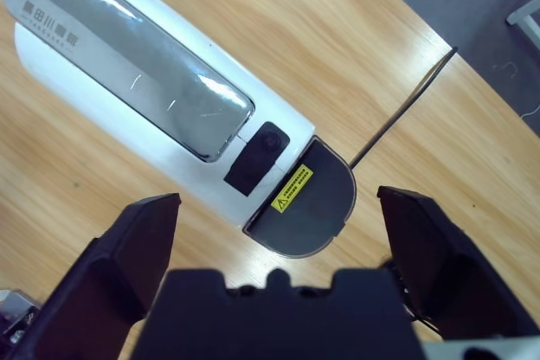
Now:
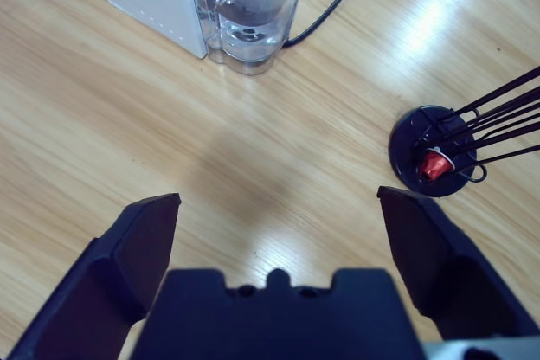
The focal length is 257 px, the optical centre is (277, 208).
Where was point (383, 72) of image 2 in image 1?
[375, 226]
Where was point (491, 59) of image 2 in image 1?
[465, 215]
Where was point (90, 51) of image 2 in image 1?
hidden
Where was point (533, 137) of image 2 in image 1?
hidden
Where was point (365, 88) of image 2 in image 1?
[360, 239]
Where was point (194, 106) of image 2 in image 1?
[231, 249]
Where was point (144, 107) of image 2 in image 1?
[195, 250]
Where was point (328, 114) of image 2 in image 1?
[329, 258]
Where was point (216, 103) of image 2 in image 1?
[247, 248]
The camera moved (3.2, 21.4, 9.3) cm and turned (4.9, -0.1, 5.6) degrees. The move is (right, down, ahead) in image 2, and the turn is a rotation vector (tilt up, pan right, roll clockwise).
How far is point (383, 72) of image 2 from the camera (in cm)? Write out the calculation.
In image 1: (375, 226)
Lens distortion: small
Without the rotation = (375, 226) rotated by (-4.9, 0.1, -5.6) degrees = (379, 238)
Disparity in y = 238 - 72 = 166 px
Pixels from centre = 238 - 208 = 30 px
Depth = (focal length * move down - pixels from centre * move ahead) / disparity = (257 * 21.4 - 30 * 9.3) / 166 = (5499.8 - 279) / 166 = 5220.8 / 166 = 31.5 cm
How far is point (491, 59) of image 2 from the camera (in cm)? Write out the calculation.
In image 1: (465, 215)
Lens distortion: too large to triangulate
Depth by eye ~ 33.1 cm
